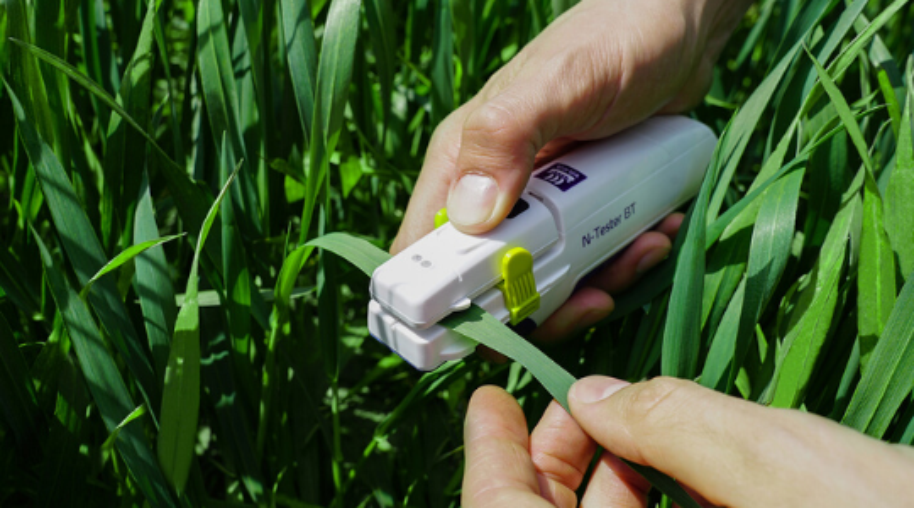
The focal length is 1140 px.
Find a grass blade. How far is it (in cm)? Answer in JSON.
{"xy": [185, 373], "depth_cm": 41.8}
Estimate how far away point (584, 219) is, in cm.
49.2
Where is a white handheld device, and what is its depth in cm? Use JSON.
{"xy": [539, 239], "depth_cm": 47.5}
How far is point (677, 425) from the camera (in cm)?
40.0
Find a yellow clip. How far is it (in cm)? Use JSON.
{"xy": [518, 285], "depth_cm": 46.4}
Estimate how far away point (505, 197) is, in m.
0.469
